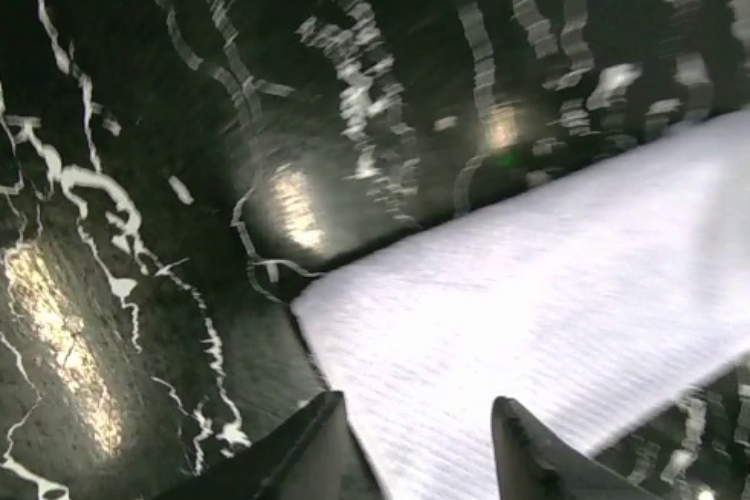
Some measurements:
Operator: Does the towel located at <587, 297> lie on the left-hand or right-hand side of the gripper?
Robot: Right
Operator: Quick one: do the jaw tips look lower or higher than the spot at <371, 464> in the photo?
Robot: Higher
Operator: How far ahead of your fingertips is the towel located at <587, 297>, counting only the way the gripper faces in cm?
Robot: 10.6 cm
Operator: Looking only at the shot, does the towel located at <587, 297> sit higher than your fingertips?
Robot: Yes
